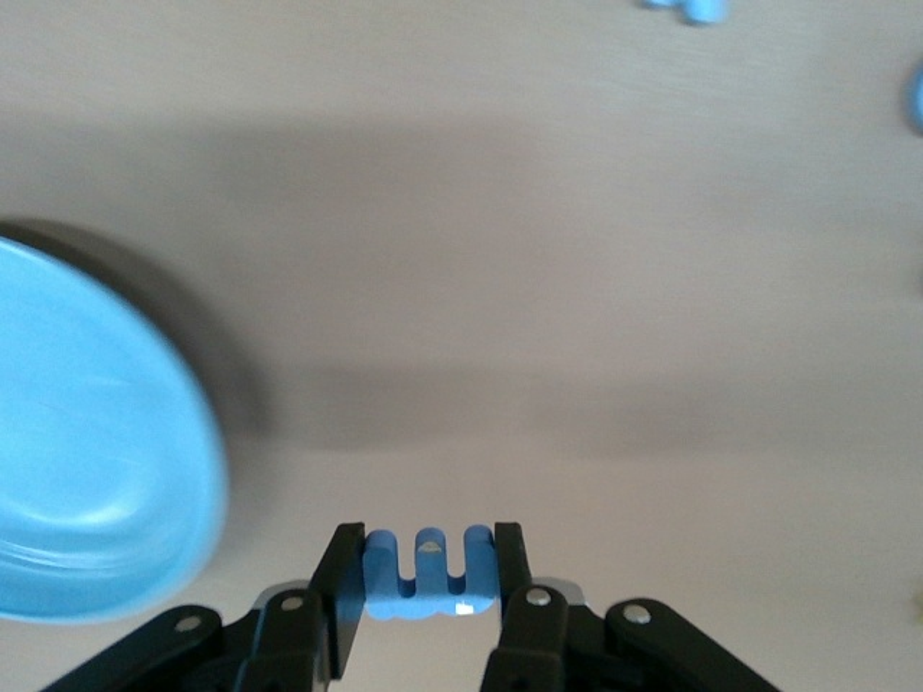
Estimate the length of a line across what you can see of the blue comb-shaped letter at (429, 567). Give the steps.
Physical size: about 2.2 cm
Endpoints: (427, 528), (432, 615)
Size in pixels = sqrt((432 - 427)^2 + (615 - 528)^2) = 87 px
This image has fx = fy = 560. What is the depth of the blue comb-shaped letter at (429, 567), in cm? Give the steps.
Distance from the camera = focal length * physical size / size in pixels = 560 * 2.2 / 87 = 14.2 cm
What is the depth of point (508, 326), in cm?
23.3
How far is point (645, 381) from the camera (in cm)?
24.1
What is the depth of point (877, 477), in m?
0.256
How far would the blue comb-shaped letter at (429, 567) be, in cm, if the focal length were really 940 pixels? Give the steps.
Distance from the camera = focal length * physical size / size in pixels = 940 * 2.2 / 87 = 23.8 cm
